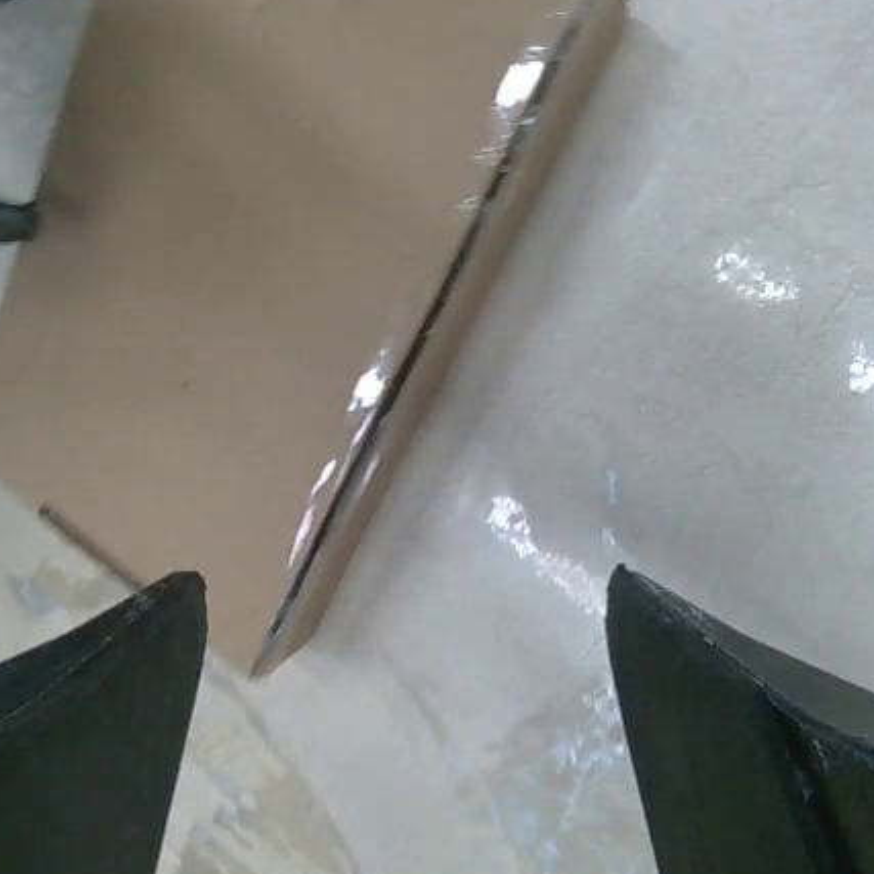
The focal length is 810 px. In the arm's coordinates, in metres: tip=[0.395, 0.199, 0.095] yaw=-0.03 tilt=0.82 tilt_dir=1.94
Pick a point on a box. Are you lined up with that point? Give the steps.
Box: at (291, 187)
Going straight down, the gripper lands at: (522, 517)
Error right in the image ≈ -0.052 m
Error up in the image ≈ 0.086 m
Image right, in the arm's axes = (cos(yaw), sin(yaw)) = (cos(-0.03), sin(-0.03)) = (1.000, -0.030)
Image up, in the arm's axes = (-sin(yaw), cos(yaw)) = (0.030, 1.000)
Move = error right × image right + error up × image up = -0.052 × (1.000, -0.030) + 0.086 × (0.030, 1.000) = (-0.049, 0.088) m
Target = tip + move = (0.395, 0.199) + (-0.049, 0.088) = (0.346, 0.287) m
Length of the move = √((-0.049)² + 0.088²) = 0.101 m
Lined up (within 0.02 m)? 0.101 ≥ 0.02, so no
